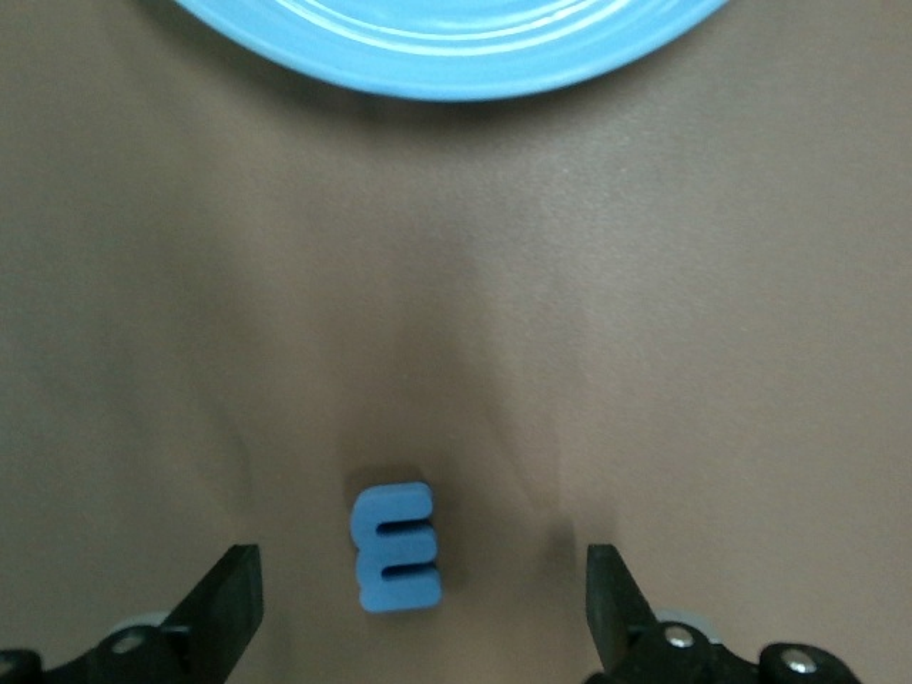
(1) Please find the distance between the blue plate at x=403, y=49 and the gripper's fingertips. In inches, please.
Solution: 5.4 inches
